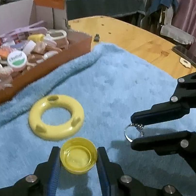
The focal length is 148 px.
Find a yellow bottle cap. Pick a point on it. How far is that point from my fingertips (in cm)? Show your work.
Where the fingertips would meet: at (78, 152), depth: about 13.1 cm
Yellow bottle cap: at (78, 160), depth: about 11.8 cm
Ahead = object depth - fingertip depth = 11.8 - 13.1 = -1.3 cm
Right of the fingertips: about 0.0 cm
Down from the fingertips: about 0.4 cm
Distance = sqrt(ahead^2 + right^2 + down^2) = sqrt((-1.3)^2 + 0.0^2 + 0.4^2) = 1.4 cm
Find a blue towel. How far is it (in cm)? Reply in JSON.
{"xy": [126, 71], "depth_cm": 25.9}
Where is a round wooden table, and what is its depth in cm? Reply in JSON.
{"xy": [138, 40], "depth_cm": 38.2}
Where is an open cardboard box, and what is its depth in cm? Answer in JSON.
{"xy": [5, 96], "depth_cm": 17.8}
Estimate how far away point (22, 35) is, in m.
0.269
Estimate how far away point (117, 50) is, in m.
0.305
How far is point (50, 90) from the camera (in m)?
0.216
